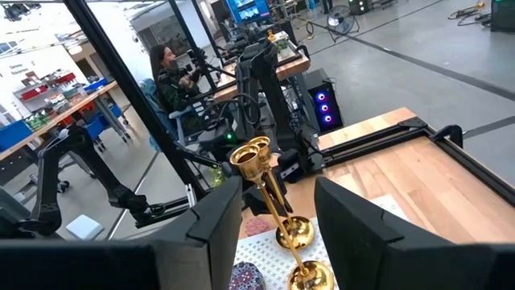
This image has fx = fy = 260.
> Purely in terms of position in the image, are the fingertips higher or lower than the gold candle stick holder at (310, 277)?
higher
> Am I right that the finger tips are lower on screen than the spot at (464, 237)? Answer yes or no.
no
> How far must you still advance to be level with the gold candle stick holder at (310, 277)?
188 mm
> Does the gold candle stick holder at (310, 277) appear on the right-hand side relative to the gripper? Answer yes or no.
yes
